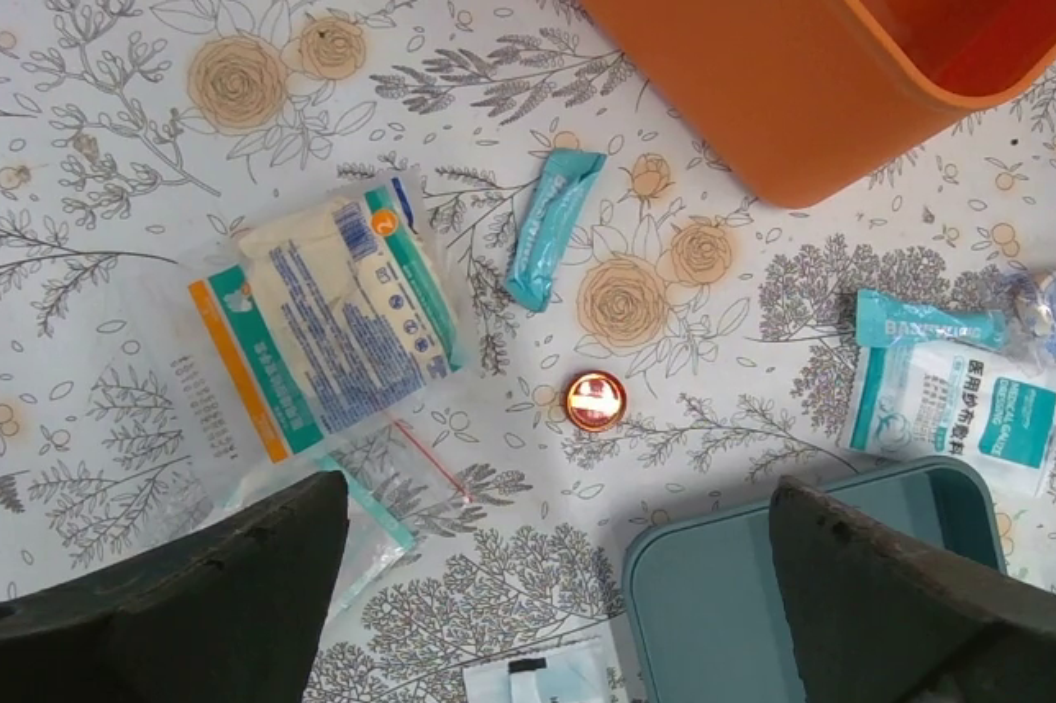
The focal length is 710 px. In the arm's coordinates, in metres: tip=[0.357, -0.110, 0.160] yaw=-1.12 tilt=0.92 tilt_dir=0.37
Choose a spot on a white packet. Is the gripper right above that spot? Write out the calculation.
White packet: at (948, 400)
Spot straight below the gripper: (519, 461)
Gap right in the picture ≈ 0.191 m
Gap up in the picture ≈ 0.027 m
Picture right, in the arm's axes = (cos(yaw), sin(yaw)) = (cos(-1.12), sin(-1.12)) = (0.436, -0.900)
Picture up, in the arm's axes = (-sin(yaw), cos(yaw)) = (0.900, 0.436)
Move = gap right × picture right + gap up × picture up = 0.191 × (0.436, -0.900) + 0.027 × (0.900, 0.436) = (0.108, -0.160) m
New position = tip + move = (0.357, -0.110) + (0.108, -0.160) = (0.465, -0.270) m
Length of the move = √(0.108² + (-0.160)²) = 0.193 m
Lined up (within 0.02 m)? 0.193 ≥ 0.02, so no
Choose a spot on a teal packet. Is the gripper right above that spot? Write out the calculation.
Teal packet: at (571, 164)
Spot straight below the gripper: (519, 461)
Gap right in the picture ≈ 0.021 m
Gap up in the picture ≈ 0.123 m
Picture right, in the arm's axes = (cos(yaw), sin(yaw)) = (cos(-1.12), sin(-1.12)) = (0.436, -0.900)
Picture up, in the arm's axes = (-sin(yaw), cos(yaw)) = (0.900, 0.436)
Move = gap right × picture right + gap up × picture up = 0.021 × (0.436, -0.900) + 0.123 × (0.900, 0.436) = (0.120, 0.035) m
New position = tip + move = (0.357, -0.110) + (0.120, 0.035) = (0.477, -0.075) m
Length of the move = √(0.120² + 0.035²) = 0.125 m
Lined up (within 0.02 m)? 0.125 ≥ 0.02, so no
